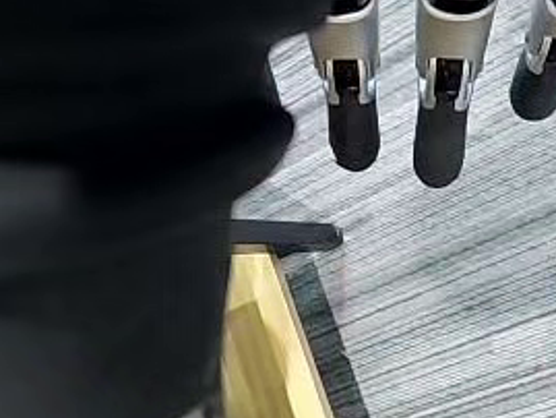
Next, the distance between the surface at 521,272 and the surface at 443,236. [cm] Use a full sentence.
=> The real-world distance between the surface at 521,272 and the surface at 443,236 is approximately 8.1 cm.
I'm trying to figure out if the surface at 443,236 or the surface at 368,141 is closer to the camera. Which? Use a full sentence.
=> In the depth comparison of the surface at 443,236 and the surface at 368,141, the closer one is the surface at 368,141.
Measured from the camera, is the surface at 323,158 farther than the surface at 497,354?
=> yep
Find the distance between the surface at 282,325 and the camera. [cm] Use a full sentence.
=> The surface at 282,325 lies at roughly 56.3 cm from the camera.
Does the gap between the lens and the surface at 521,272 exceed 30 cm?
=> yep
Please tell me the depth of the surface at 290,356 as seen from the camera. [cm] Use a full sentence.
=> In this image, the depth of the surface at 290,356 is roughly 55.8 cm.
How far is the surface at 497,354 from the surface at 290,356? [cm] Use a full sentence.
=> The Euclidean distance from the surface at 497,354 to the surface at 290,356 measures 18.8 cm.
